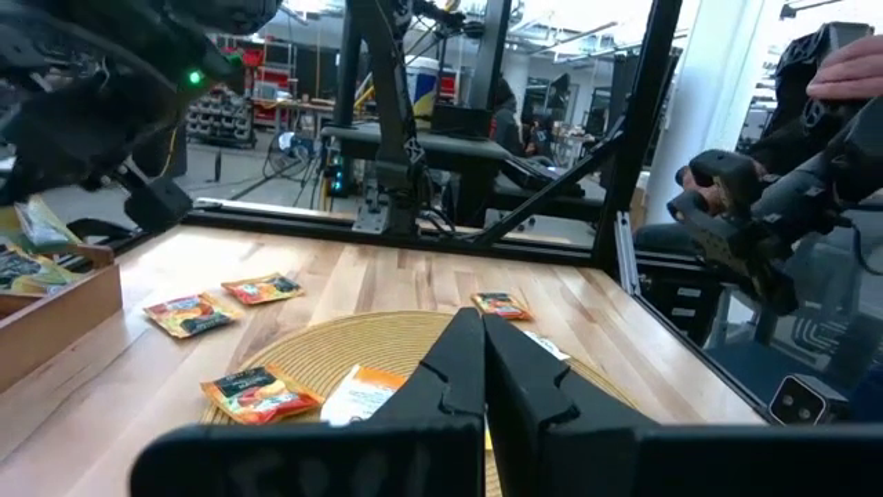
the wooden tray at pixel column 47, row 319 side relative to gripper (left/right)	left
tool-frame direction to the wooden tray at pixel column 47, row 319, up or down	down
